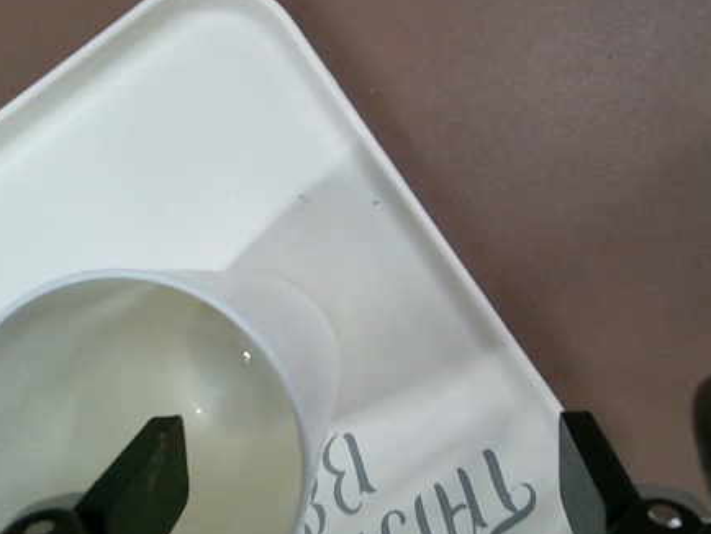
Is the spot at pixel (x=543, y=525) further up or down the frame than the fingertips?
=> In the frame, the spot at pixel (x=543, y=525) appears further down.
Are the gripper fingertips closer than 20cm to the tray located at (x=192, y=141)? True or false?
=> True.
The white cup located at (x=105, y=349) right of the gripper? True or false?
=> False.
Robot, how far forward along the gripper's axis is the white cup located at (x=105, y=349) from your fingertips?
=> 18mm more.
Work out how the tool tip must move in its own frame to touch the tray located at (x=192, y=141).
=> It's 61mm left, 71mm up and 53mm forward.
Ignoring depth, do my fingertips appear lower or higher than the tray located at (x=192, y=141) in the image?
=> The fingertips are lower in the image.
